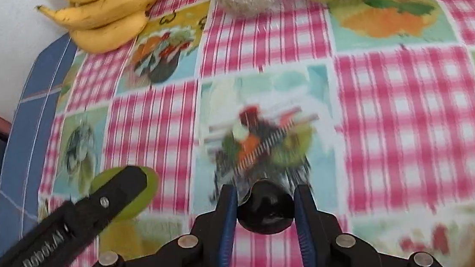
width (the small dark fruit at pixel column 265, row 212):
26 millimeters
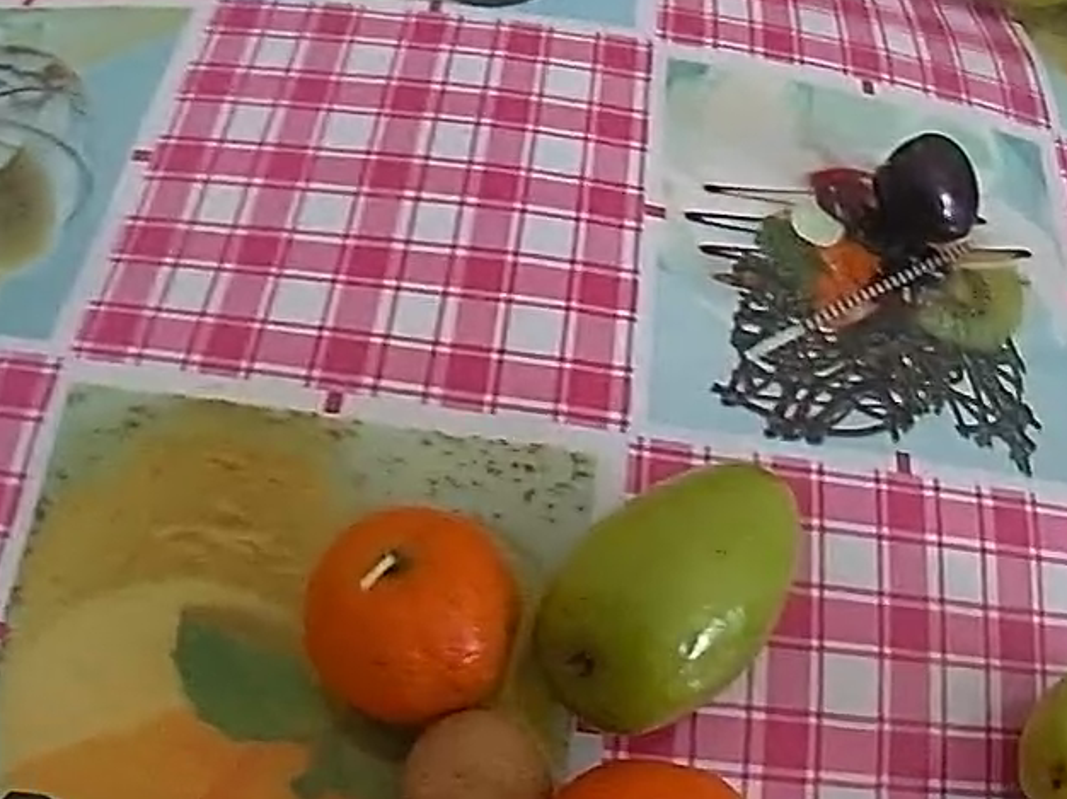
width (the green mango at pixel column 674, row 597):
36 millimeters
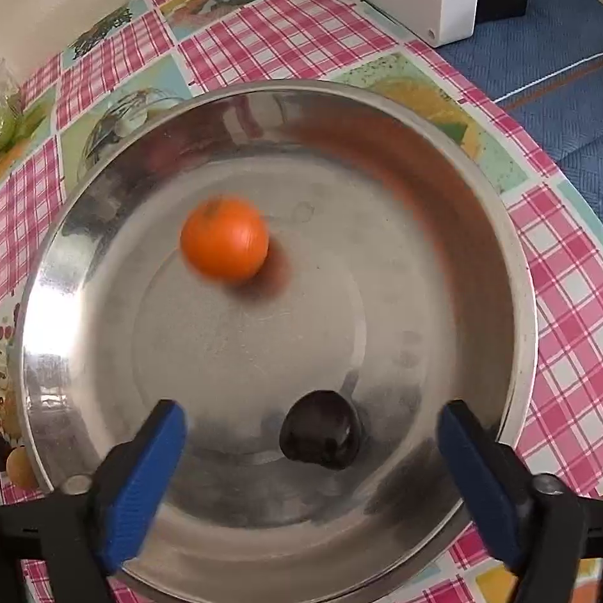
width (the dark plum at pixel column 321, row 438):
30 millimeters
